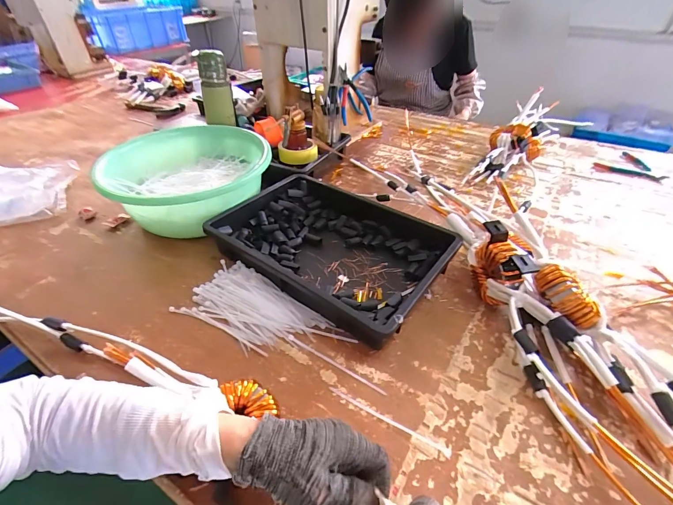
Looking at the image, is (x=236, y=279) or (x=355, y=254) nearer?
(x=236, y=279)

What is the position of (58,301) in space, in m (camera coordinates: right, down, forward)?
(-0.425, 0.075, 0.516)

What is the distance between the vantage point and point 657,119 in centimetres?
198.2

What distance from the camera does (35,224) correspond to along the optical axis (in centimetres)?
66.4

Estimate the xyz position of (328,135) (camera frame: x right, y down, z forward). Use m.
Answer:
(-0.019, -0.293, 0.846)

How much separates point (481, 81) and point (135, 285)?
4.658 ft

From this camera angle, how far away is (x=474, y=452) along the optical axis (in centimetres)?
35.7

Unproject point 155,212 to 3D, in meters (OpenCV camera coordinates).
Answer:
(-0.297, -0.066, 0.554)

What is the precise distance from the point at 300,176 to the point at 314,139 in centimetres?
16.7

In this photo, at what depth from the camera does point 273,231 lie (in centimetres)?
61.0

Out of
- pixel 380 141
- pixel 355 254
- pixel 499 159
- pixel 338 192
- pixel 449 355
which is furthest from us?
pixel 380 141

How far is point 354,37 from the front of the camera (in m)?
0.86

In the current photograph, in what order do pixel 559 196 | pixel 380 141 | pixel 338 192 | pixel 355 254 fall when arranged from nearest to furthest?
pixel 355 254
pixel 338 192
pixel 559 196
pixel 380 141

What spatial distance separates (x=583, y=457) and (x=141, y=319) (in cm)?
57.0

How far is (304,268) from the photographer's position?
1.849 ft

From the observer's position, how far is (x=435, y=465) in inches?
13.67

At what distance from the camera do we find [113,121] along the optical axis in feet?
3.56

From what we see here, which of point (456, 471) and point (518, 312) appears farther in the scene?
point (518, 312)

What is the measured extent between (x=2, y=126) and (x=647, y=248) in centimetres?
171.5

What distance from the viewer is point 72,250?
23.92 inches

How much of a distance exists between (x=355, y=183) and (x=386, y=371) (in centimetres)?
50.9

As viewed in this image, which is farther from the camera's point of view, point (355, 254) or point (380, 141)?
point (380, 141)

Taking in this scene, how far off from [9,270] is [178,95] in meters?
0.93
